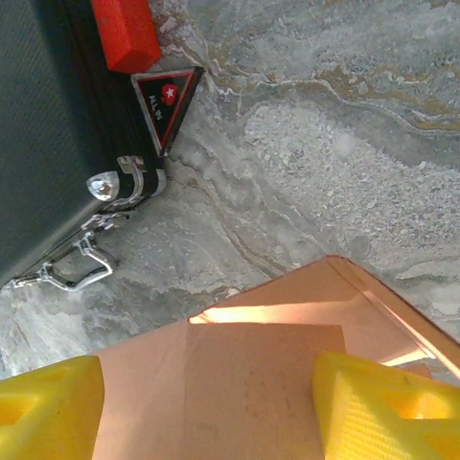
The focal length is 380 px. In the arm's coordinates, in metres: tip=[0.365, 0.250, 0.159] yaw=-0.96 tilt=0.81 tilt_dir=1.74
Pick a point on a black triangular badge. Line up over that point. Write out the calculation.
Black triangular badge: pixel (168, 101)
Where the gripper would land: (233, 358)
Offset right in the picture ≈ -0.149 m
Offset up in the picture ≈ 0.106 m
Picture right, in the arm's axes = (cos(yaw), sin(yaw)) = (cos(-0.96), sin(-0.96)) = (0.574, -0.819)
Picture up, in the arm's axes = (-sin(yaw), cos(yaw)) = (0.819, 0.574)
Move = offset right × picture right + offset up × picture up = -0.149 × (0.574, -0.819) + 0.106 × (0.819, 0.574) = (0.001, 0.183) m
Target = tip + move = (0.365, 0.250) + (0.001, 0.183) = (0.366, 0.433) m
Distance to move = √(0.001² + 0.183²) = 0.183 m
Lined up before moving (within 0.02 m)? 0.183 ≥ 0.02, so no
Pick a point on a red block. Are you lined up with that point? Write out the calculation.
Red block: pixel (126, 34)
Where the gripper would land: (233, 358)
Offset right in the picture ≈ -0.165 m
Offset up in the picture ≈ 0.150 m
Picture right, in the arm's axes = (cos(yaw), sin(yaw)) = (cos(-0.96), sin(-0.96)) = (0.574, -0.819)
Picture up, in the arm's axes = (-sin(yaw), cos(yaw)) = (0.819, 0.574)
Move = offset right × picture right + offset up × picture up = -0.165 × (0.574, -0.819) + 0.150 × (0.819, 0.574) = (0.028, 0.221) m
Target = tip + move = (0.365, 0.250) + (0.028, 0.221) = (0.393, 0.471) m
Distance to move = √(0.028² + 0.221²) = 0.223 m
Lined up (within 0.02 m)? 0.223 ≥ 0.02, so no
